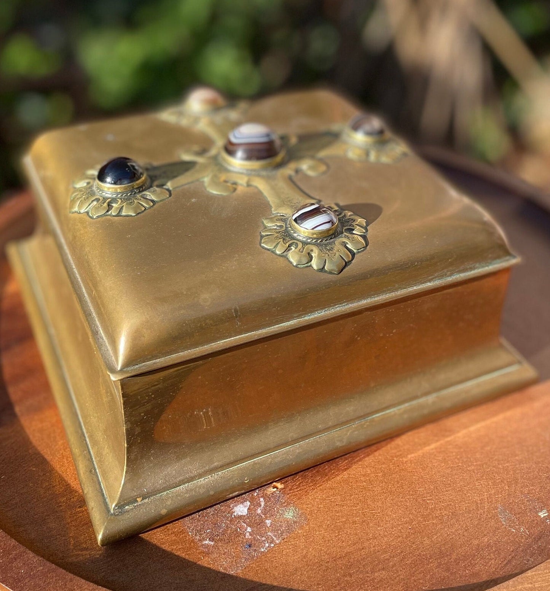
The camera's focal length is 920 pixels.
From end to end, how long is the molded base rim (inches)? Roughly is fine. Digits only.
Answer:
6
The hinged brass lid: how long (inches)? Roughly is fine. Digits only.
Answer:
5
